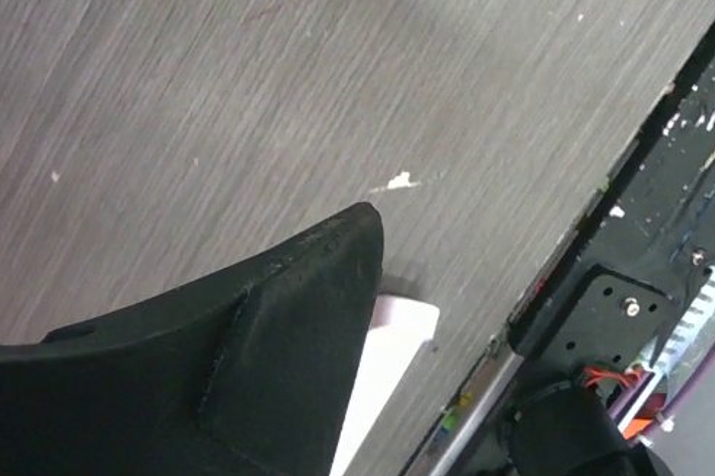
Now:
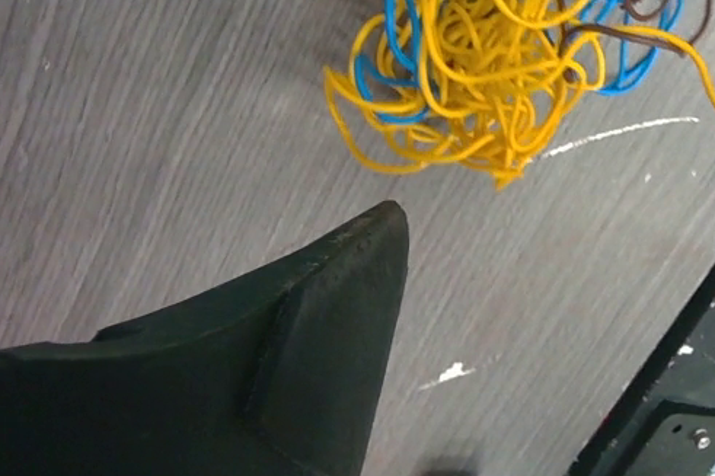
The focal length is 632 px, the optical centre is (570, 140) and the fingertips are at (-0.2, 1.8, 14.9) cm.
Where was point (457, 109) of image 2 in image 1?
out of view
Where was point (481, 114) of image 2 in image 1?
out of view
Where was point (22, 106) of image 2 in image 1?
out of view
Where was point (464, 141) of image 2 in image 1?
out of view
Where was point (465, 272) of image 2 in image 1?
[416, 76]
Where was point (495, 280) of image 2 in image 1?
[442, 90]
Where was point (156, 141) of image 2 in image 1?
out of view
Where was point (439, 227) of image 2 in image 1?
[395, 24]
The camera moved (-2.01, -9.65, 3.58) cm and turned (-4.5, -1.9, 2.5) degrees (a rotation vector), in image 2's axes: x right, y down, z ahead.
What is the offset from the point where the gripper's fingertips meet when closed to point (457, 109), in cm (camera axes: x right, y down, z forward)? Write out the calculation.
Same point in image 1: out of view, so can't triangulate
Depth: about 17.5 cm
Right of the camera = (x - centre x) * depth / focal length = (457 - 570) * 17.5 / 632 = -3.1 cm
Down from the camera = (y - centre y) * depth / focal length = (109 - 140) * 17.5 / 632 = -0.9 cm
Offset = (right, down, depth) - fingertips = (-3.1, -0.9, 17.5) - (-0.2, 1.8, 14.9) = (-2.9, -2.7, 2.6) cm
Between the fingers? no
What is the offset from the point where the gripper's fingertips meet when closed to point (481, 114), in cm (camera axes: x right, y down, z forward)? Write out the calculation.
Same point in image 1: out of view, so can't triangulate
Depth: about 18.1 cm
Right of the camera = (x - centre x) * depth / focal length = (481 - 570) * 18.1 / 632 = -2.5 cm
Down from the camera = (y - centre y) * depth / focal length = (114 - 140) * 18.1 / 632 = -0.7 cm
Offset = (right, down, depth) - fingertips = (-2.5, -0.7, 18.1) - (-0.2, 1.8, 14.9) = (-2.3, -2.5, 3.2) cm
Between the fingers? no
